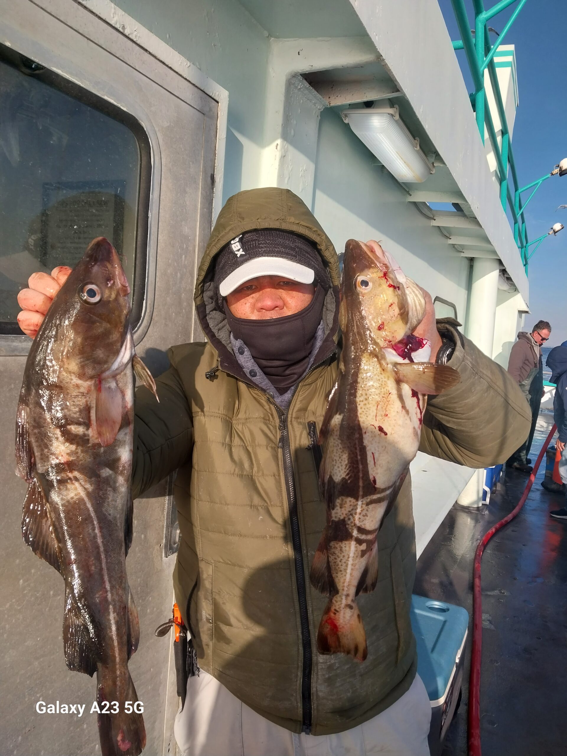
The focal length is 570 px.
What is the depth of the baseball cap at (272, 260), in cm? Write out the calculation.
Edges: (214, 275), (327, 269)
True size: about 19.9 cm
Size in the image = sqrt((327 - 214)^2 + (275 - 269)^2) = 113 px
Depth = focal length * true size / size in the image = 570 * 19.9 / 113 = 100.4 cm
